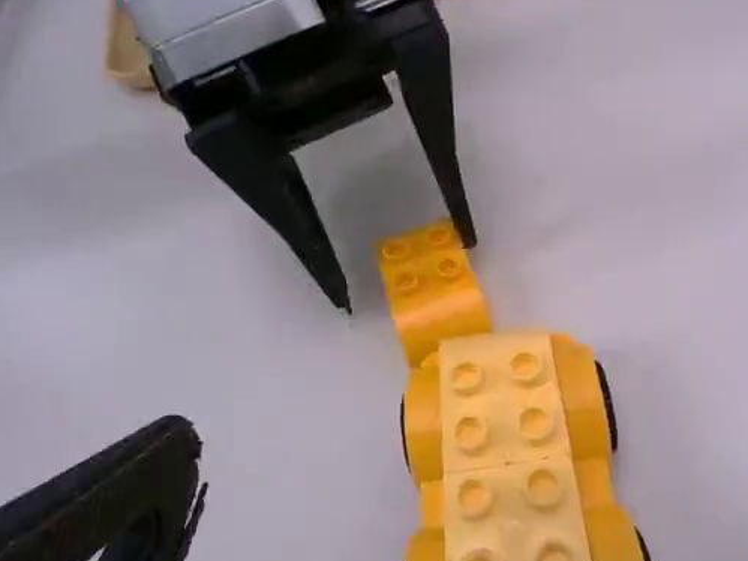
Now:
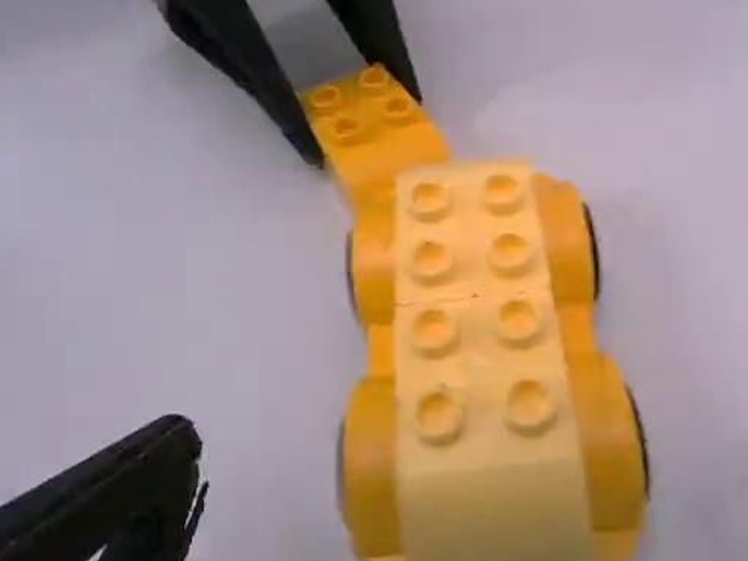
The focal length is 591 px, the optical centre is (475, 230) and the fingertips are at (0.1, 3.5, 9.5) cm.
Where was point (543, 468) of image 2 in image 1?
out of view
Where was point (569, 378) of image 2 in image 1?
[588, 539]
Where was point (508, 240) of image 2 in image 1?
[533, 413]
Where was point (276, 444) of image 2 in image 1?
out of view
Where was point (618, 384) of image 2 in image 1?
[633, 537]
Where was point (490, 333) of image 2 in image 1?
[521, 500]
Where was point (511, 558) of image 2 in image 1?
out of view
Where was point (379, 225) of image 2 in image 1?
[428, 389]
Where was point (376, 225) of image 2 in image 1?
[426, 389]
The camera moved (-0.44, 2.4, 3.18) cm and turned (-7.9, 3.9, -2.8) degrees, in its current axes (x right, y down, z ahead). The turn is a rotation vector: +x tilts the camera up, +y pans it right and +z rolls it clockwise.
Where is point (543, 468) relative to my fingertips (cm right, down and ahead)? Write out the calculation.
In image 1: out of view, so can't triangulate
Depth ≈ 9.9 cm
Right of the camera = (x − centre x) × depth ÷ focal length = (543 − 475) × 9.9 ÷ 591 = 1.1 cm
Down from the camera = (y − centre y) × depth ÷ focal length = (468 − 230) × 9.9 ÷ 591 = 4.0 cm
From the fingertips = (right, down, depth) − fingertips = (1.1, 4.0, 9.9) − (0.1, 3.5, 9.5) = (1.0, 0.5, 0.4) cm
Would the fingertips close on that exact spot? yes
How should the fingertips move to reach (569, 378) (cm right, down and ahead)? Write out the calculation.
In image 1: (588, 539)
Lens distortion: small
Without the rotation = (588, 539) rotated by (7.9, -3.9, 2.8) degrees = (529, 443)
Shift in y = 443 − 378 = 65 px
Pixels from centre = 443 − 230 = 213 px
Depth = (focal length × move down − pixels from centre × move ahead) ÷ shift = (591 × 2.4 − 213 × 3.18) ÷ 65 = (1418.4 − 677.34) ÷ 65 = 741.06 ÷ 65 = 11.4 cm
Right of the camera = (x − centre x) × depth ÷ focal length = (569 − 475) × 11.4 ÷ 591 = 1.8 cm
Down from the camera = (y − centre y) × depth ÷ focal length = (378 − 230) × 11.4 ÷ 591 = 2.9 cm
From the fingertips = (right, down, depth) − fingertips = (1.8, 2.9, 11.4) − (0.1, 3.5, 9.5) = (1.7, -0.6, 1.9) cm
Would the fingertips close on that exact spot? no
